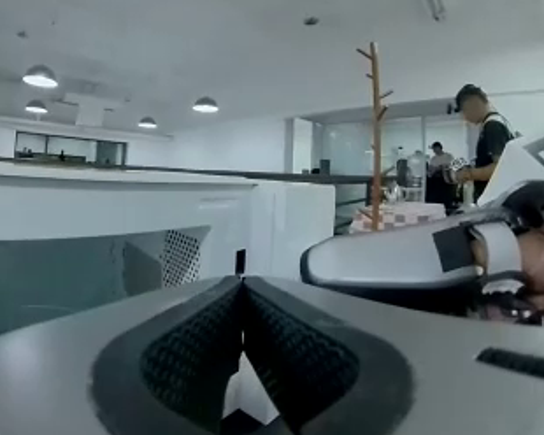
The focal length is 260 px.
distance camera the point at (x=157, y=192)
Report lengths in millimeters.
I'd estimate 162 millimeters.

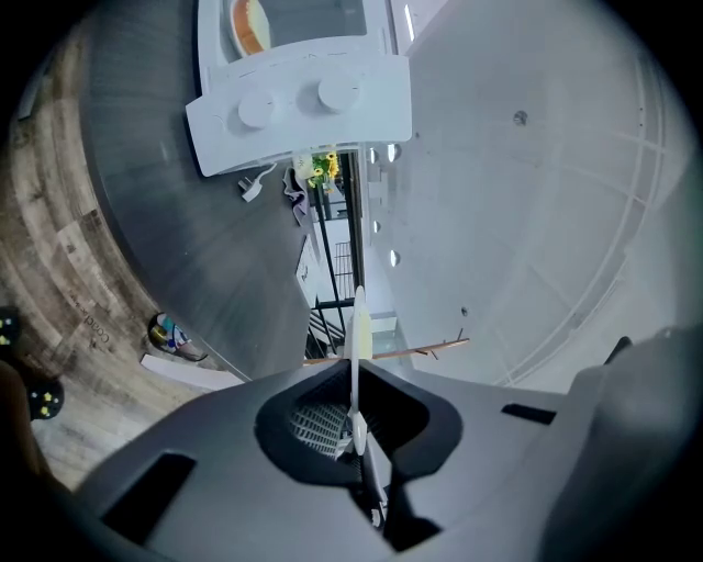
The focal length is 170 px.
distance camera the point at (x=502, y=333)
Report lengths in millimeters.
I'd estimate 2335 millimeters.

